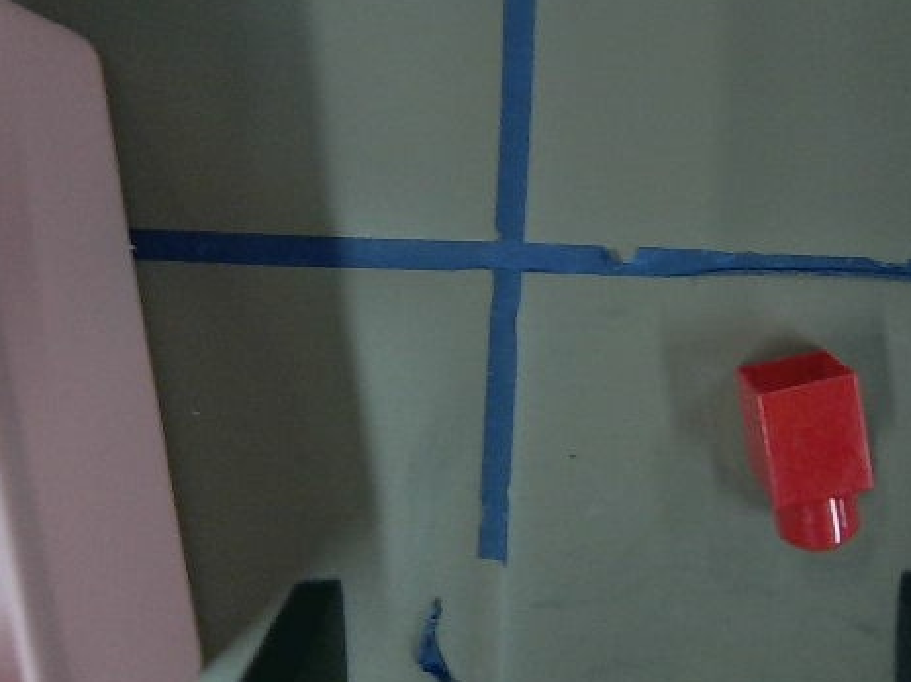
Question: Still short of the red block at column 800, row 398 after the jaws advance 6 cm straight ahead?
Answer: Yes.

Question: Gripper aimed at the red block at column 800, row 398, within 3 cm?
Answer: No.

